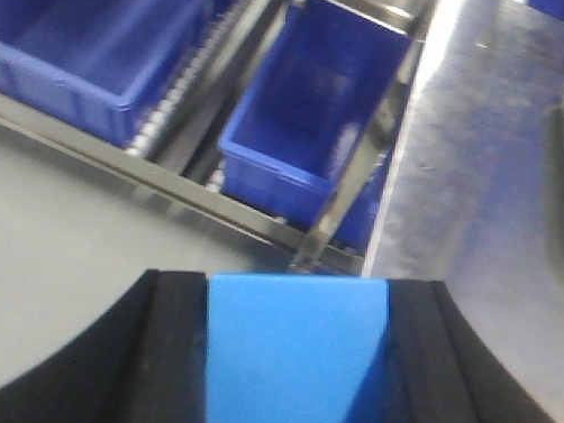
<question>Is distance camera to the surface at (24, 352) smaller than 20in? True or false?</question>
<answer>False</answer>
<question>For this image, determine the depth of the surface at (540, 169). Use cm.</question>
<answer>~43.8cm</answer>
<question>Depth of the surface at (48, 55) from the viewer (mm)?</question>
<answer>~1106mm</answer>
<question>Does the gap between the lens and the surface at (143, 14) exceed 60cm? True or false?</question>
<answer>True</answer>
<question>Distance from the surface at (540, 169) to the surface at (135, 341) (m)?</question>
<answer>~0.419m</answer>
